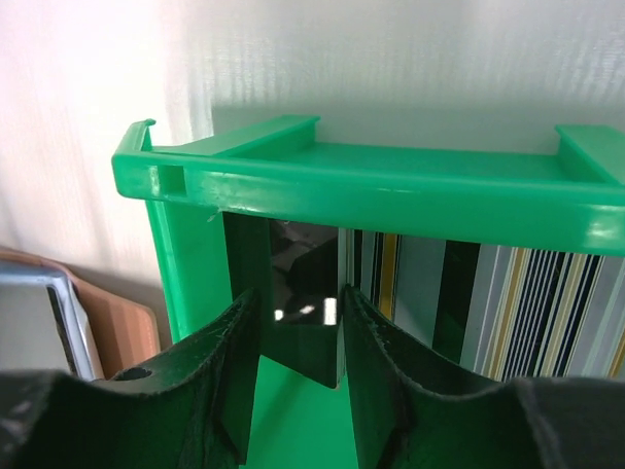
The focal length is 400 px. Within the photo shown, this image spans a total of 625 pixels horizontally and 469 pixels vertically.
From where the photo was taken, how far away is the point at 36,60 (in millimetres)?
189

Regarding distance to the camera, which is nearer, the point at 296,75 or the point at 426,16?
the point at 426,16

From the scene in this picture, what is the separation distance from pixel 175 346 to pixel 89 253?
16.9cm

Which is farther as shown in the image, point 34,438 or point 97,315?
point 97,315

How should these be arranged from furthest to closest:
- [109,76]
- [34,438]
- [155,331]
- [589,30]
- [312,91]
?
[155,331] > [109,76] > [312,91] > [589,30] > [34,438]

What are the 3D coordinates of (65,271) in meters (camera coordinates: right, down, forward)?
(-0.147, 0.022, 0.237)

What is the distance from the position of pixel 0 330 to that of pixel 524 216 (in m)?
0.306

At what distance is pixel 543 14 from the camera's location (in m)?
0.115

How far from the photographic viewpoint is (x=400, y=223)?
8.1 centimetres

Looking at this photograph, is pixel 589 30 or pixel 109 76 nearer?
pixel 589 30

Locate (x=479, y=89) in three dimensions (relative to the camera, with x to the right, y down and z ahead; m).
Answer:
(0.053, -0.046, 0.128)

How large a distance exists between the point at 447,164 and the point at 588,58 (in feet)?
0.160

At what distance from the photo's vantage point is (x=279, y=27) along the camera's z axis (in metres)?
0.143

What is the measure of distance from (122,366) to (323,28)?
22.6cm

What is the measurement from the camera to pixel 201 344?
0.300 ft

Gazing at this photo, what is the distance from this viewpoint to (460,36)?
12.4 centimetres

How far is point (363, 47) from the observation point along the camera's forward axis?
0.444ft

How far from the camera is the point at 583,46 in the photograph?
114mm

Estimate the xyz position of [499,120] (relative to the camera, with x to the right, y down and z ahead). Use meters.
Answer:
(0.060, -0.036, 0.129)

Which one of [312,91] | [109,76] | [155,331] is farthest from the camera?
[155,331]

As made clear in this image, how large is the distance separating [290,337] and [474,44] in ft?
0.389

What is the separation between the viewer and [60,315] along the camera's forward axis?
241 millimetres

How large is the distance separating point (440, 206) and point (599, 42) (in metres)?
0.083
